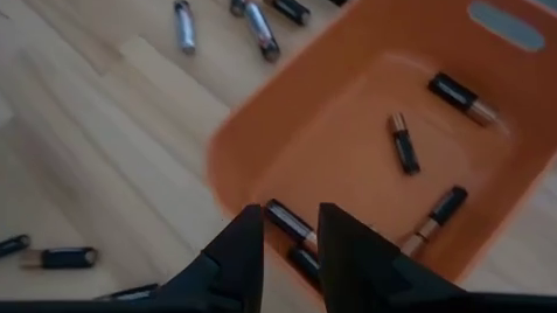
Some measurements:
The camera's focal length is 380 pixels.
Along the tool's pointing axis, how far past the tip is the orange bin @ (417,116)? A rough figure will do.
The orange bin @ (417,116) is 17 centimetres ahead.
